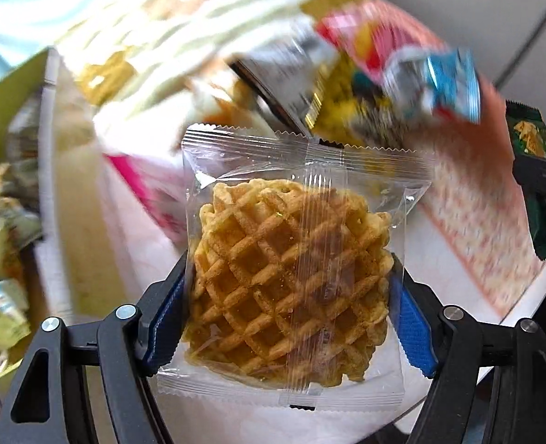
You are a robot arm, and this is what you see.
Report the depth value at the surface at 135,166. Answer in a sentence.
The surface at 135,166 sits about 17.0 centimeters away.
depth of the surface at 74,57
Tell me briefly.
Estimated at 63.5 centimeters.
What distance is the surface at 448,96 from the camera at? Answer in a sentence.
It's 19.4 centimeters away.
How far does the camera sit from the surface at 419,259? Tell me briefly.
Around 21.5 centimeters.
Where along the depth axis is the surface at 167,242, counting from the camera? Tell me briefly.
Roughly 24.1 centimeters.
